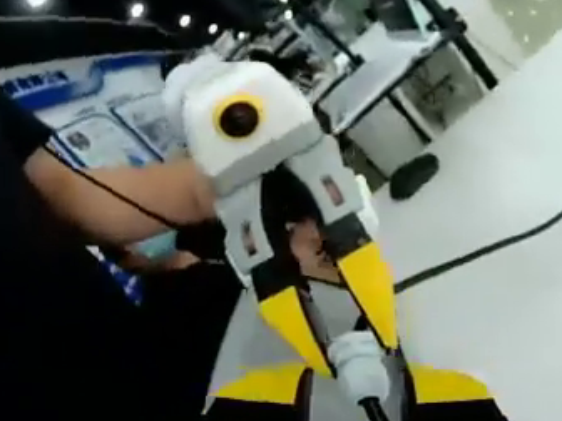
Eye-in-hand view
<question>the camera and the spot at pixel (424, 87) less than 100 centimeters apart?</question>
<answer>No.</answer>
